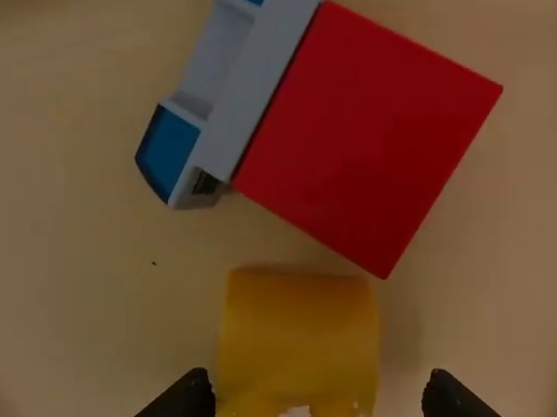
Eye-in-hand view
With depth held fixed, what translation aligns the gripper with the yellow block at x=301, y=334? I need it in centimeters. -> 0.3 left / 1.9 up
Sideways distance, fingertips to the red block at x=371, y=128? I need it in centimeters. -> 0.8 right
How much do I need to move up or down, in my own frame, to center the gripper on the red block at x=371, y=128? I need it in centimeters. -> 6.0 up
